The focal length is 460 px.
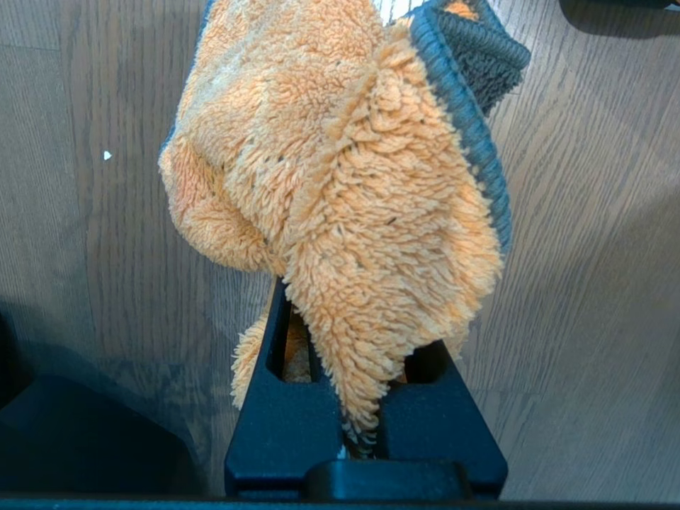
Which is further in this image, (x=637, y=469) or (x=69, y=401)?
(x=637, y=469)

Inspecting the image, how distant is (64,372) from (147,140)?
28.3cm

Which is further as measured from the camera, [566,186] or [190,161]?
[566,186]

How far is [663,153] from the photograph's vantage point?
1.403ft

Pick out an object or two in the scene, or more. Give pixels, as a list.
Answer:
- cloth (337, 178)

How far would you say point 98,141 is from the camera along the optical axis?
1.234 feet

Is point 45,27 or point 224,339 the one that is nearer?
point 45,27

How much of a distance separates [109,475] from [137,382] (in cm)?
11.0

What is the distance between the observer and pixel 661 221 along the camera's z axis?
456 mm

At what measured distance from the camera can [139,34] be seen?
34.6 centimetres

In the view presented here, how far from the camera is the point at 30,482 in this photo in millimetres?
292

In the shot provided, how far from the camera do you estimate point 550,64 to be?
387 millimetres

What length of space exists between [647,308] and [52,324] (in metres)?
0.62

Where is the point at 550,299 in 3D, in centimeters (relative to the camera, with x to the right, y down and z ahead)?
(21.3, 4.5, 48.3)

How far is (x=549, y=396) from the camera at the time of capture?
1.767 feet

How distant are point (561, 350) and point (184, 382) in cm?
41.4

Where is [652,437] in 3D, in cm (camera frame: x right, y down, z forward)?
(37.7, 22.2, 57.8)

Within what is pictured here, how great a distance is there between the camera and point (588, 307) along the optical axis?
491 mm
